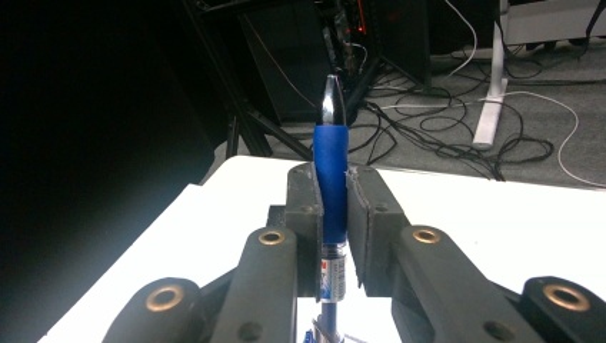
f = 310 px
(1) depth from camera for the blue pen at (329, 177)
Report lengths in centimetres.
Solution: 10.4
(2) depth from camera for the spot at pixel (520, 116)
Report lengths in centimetres.
Solution: 125.4
(3) Quick one: depth of the spot at pixel (116, 273) in centimetres?
Solution: 38.6
(4) Say whether the spot at pixel (320, 27) is located less than 200 centimetres from the camera that shot this.
Solution: yes
(5) Estimate the true distance between the blue pen at (329, 177) and the spot at pixel (320, 27). Report lengths in centimetres.
Solution: 133.7
(6) From this vantage point, how far off is the spot at pixel (546, 139) in centimetres?
Solution: 112.9
(7) In the actual world, the spot at pixel (242, 33) is how far from the spot at pixel (153, 60) in centimetres?
Solution: 37.1
